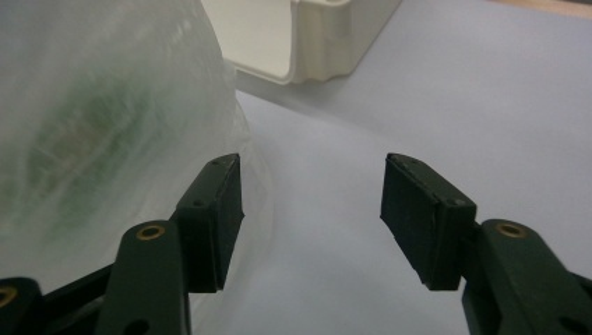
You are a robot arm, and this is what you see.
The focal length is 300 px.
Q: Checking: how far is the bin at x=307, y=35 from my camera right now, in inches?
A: 8.0 in
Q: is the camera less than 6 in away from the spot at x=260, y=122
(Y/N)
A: N
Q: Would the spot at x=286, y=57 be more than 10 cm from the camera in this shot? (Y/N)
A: Y
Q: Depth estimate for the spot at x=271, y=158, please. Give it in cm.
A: 22.5 cm
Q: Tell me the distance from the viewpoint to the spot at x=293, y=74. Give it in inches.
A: 8.9 in
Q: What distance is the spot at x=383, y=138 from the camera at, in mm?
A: 215 mm
